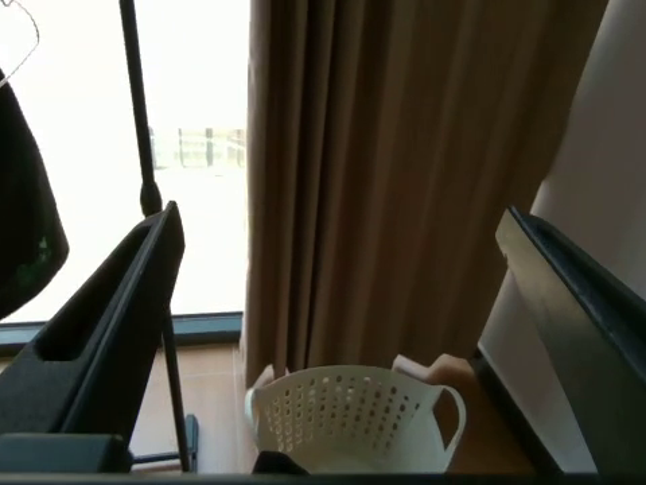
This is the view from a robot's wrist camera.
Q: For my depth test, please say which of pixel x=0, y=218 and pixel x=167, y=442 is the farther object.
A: Pixel x=167, y=442.
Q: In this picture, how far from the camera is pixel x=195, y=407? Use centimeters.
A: 122.0cm.
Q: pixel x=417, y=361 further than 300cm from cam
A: No.
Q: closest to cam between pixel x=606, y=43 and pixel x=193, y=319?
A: Pixel x=606, y=43.
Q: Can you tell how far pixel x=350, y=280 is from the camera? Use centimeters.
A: 117.4cm.
